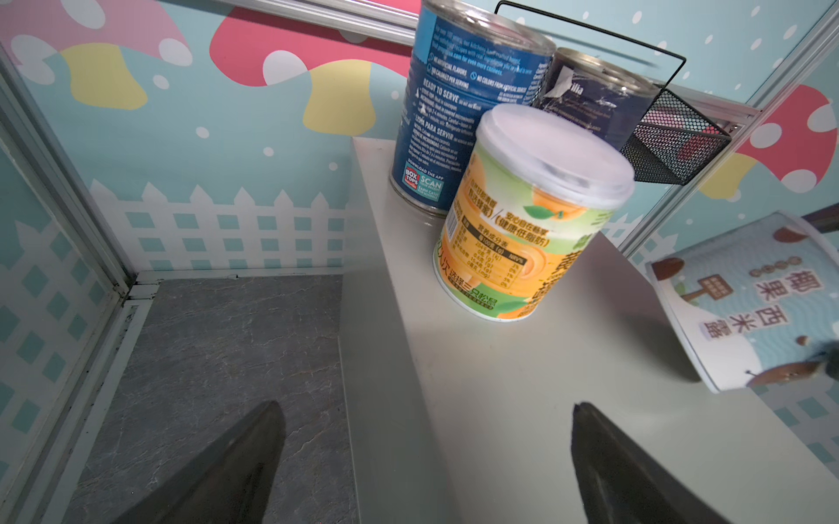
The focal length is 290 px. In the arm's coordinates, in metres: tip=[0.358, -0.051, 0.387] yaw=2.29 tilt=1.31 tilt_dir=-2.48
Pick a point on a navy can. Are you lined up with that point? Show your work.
Navy can: at (479, 59)
Going straight down, the gripper lands at: (405, 452)
Offset right in the picture: about 0.013 m
Offset up in the picture: about 0.143 m
Picture right, in the arm's axes = (cos(yaw), sin(yaw)) = (cos(2.29), sin(2.29)) = (-0.659, 0.752)
Picture up, in the arm's axes = (-sin(yaw), cos(yaw)) = (-0.752, -0.659)
Move = offset right * picture right + offset up * picture up = 0.013 * (-0.659, 0.752) + 0.143 * (-0.752, -0.659) = (-0.116, -0.084) m
Target = tip + move = (0.358, -0.051) + (-0.116, -0.084) = (0.242, -0.135) m
Distance to move = sqrt((-0.116)^2 + (-0.084)^2) = 0.143 m
Lined up (within 0.02 m)? 0.143 >= 0.02, so no
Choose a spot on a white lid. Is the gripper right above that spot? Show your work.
White lid: at (555, 155)
Going straight down, the gripper lands at: (405, 452)
Offset right in the picture: about 0.042 m
Offset up in the picture: about 0.078 m
Picture right, in the arm's axes = (cos(yaw), sin(yaw)) = (cos(2.29), sin(2.29)) = (-0.659, 0.752)
Picture up, in the arm's axes = (-sin(yaw), cos(yaw)) = (-0.752, -0.659)
Move = offset right * picture right + offset up * picture up = 0.042 * (-0.659, 0.752) + 0.078 * (-0.752, -0.659) = (-0.086, -0.020) m
Target = tip + move = (0.358, -0.051) + (-0.086, -0.020) = (0.272, -0.071) m
Distance to move = sqrt((-0.086)^2 + (-0.020)^2) = 0.088 m
Lined up (within 0.02 m)? 0.088 >= 0.02, so no
